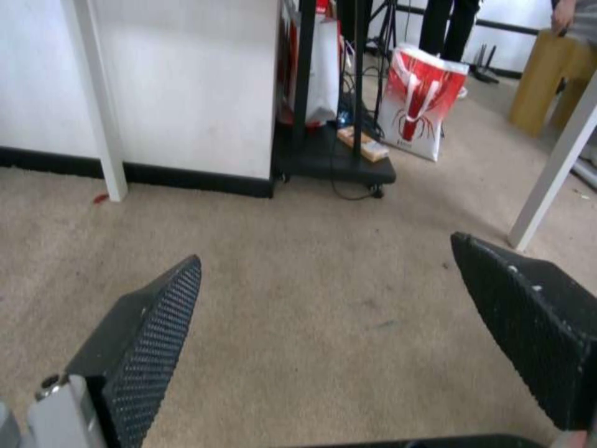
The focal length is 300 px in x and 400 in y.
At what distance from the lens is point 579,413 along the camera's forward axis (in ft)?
0.23

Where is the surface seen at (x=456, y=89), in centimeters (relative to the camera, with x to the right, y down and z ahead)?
(59.6, -40.7, 114.8)

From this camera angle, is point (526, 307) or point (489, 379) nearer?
point (526, 307)

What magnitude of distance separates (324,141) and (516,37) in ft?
8.22

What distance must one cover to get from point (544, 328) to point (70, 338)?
0.69 m

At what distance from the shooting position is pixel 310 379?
55.4cm

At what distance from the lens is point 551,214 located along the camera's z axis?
111.4 centimetres

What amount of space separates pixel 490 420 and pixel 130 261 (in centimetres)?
77.6

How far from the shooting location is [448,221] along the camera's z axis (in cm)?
98.1

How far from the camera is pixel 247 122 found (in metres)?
0.82

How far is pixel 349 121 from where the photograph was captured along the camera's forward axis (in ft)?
3.94

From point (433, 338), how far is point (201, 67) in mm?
734

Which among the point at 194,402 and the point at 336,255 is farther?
the point at 336,255

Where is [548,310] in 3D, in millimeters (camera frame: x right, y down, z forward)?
(60, 14, 74)

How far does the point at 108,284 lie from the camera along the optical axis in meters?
0.64

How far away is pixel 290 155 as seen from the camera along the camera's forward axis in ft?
3.19

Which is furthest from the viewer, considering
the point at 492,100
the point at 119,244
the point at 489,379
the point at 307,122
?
the point at 492,100

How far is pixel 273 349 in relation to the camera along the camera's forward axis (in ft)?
1.93

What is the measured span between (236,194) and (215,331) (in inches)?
15.62

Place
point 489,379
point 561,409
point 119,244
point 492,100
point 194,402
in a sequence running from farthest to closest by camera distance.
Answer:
point 492,100
point 119,244
point 489,379
point 194,402
point 561,409

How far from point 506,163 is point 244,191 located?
4.010 ft

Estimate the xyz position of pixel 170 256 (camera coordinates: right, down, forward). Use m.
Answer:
(-0.312, 0.046, 0.718)
